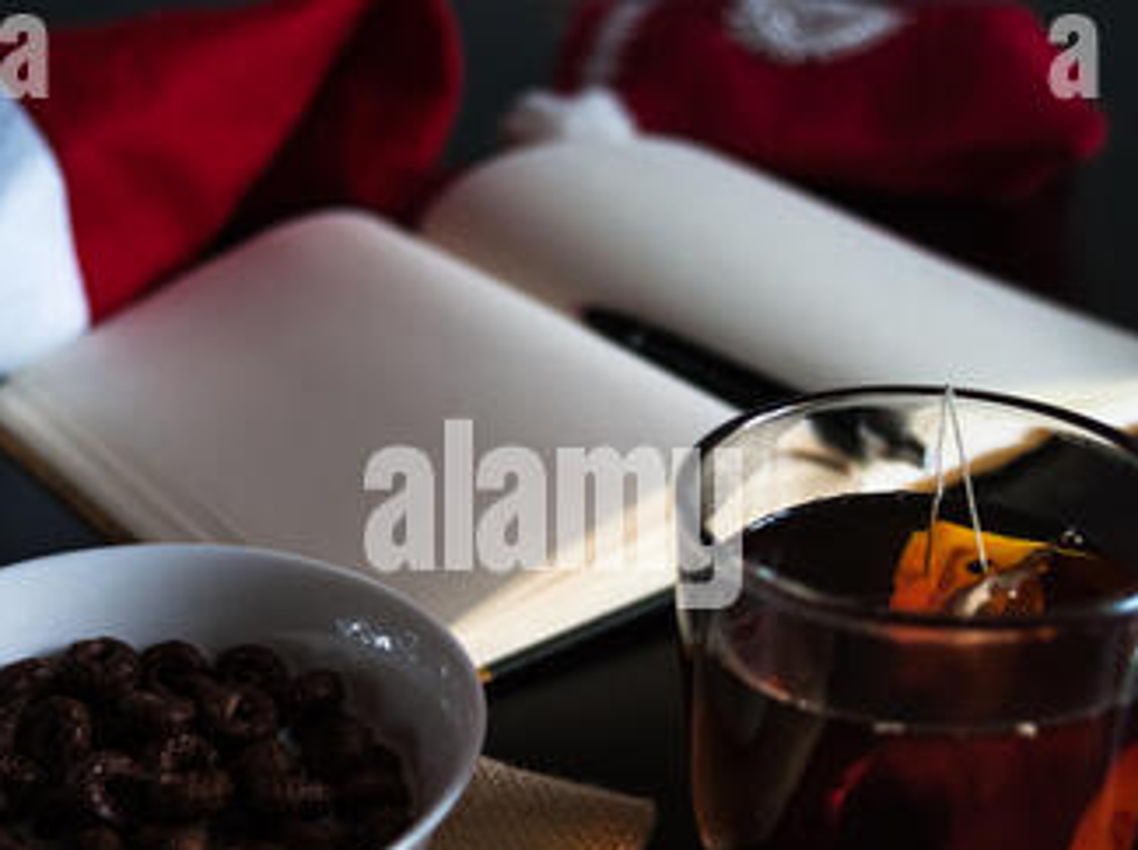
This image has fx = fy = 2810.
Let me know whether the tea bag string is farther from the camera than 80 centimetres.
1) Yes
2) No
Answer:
2)
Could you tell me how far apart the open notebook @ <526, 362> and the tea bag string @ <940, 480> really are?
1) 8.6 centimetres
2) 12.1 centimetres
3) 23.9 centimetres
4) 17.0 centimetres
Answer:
4)
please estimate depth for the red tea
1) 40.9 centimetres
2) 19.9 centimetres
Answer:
1)
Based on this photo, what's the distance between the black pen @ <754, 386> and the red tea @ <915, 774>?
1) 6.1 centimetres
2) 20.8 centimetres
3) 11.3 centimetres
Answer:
2)
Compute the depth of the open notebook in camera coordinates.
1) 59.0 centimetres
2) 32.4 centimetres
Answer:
1)
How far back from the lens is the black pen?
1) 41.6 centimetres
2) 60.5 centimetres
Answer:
2)
